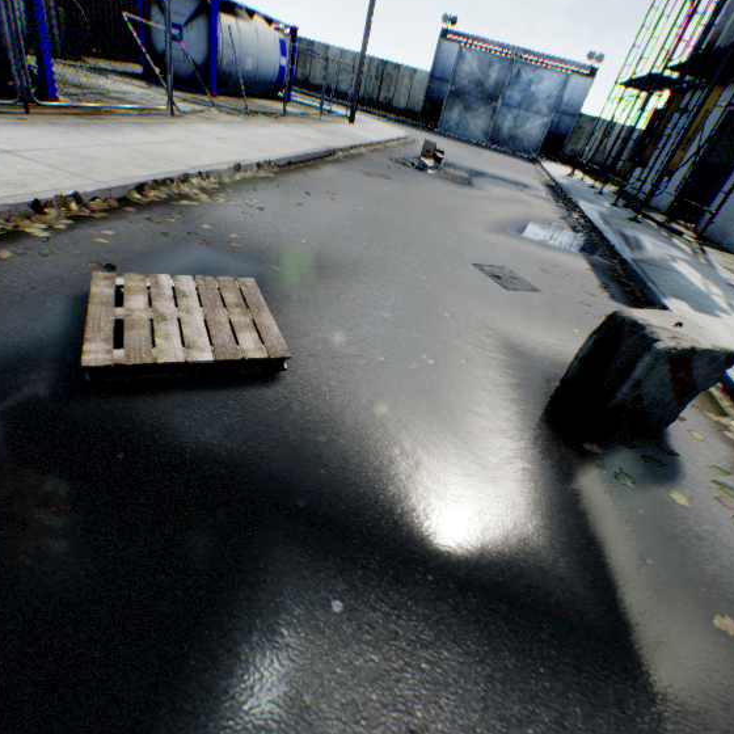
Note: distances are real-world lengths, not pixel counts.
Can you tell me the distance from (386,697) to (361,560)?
58 centimetres

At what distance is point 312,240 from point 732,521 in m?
5.25

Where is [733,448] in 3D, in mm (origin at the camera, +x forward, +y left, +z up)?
(3806, -3315, -746)

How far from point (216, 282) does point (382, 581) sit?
297 centimetres

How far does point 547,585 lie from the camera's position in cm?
219

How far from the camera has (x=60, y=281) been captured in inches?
140

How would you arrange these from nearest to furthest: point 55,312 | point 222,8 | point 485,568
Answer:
point 485,568 < point 55,312 < point 222,8

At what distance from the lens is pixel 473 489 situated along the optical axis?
265 cm

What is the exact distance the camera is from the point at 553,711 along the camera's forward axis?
5.60ft

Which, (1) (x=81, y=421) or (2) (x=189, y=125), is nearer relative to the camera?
(1) (x=81, y=421)

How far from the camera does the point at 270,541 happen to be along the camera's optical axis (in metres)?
2.04

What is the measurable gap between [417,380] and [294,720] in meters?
2.46

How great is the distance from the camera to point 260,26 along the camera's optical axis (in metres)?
17.6

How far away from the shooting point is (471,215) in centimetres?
979

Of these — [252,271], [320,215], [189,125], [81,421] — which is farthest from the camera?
[189,125]

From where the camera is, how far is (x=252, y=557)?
6.40 ft

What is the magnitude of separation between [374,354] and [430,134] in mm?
31305

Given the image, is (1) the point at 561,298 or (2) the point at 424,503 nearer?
(2) the point at 424,503

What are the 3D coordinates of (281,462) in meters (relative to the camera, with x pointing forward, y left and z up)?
(2.47, 0.51, -0.57)

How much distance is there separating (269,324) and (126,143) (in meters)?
6.00

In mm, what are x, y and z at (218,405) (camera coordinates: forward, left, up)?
(2742, 978, -258)

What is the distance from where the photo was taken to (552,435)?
333cm
